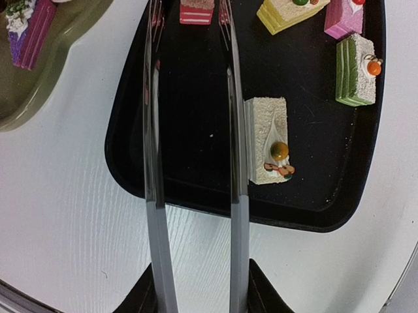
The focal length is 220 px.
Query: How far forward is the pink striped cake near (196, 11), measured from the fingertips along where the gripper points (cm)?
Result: roughly 12.6 cm
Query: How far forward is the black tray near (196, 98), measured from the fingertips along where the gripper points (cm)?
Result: roughly 12.9 cm
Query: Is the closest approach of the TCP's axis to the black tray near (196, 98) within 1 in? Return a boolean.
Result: false
